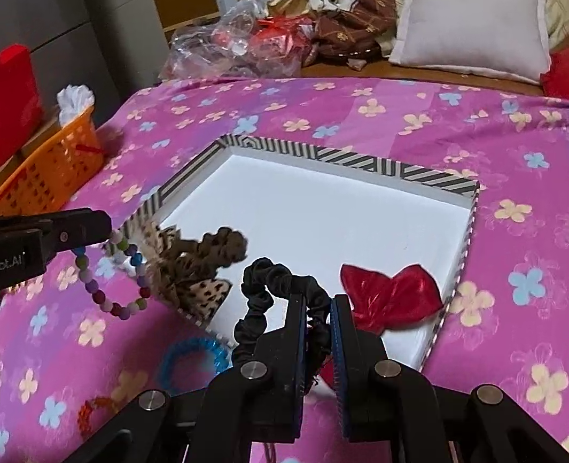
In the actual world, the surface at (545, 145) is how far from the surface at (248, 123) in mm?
457
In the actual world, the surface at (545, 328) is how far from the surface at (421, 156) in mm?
243
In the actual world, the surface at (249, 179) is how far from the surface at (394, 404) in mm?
362
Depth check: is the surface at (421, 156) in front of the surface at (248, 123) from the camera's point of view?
yep
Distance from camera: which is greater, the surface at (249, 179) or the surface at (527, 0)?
surface at (527, 0)
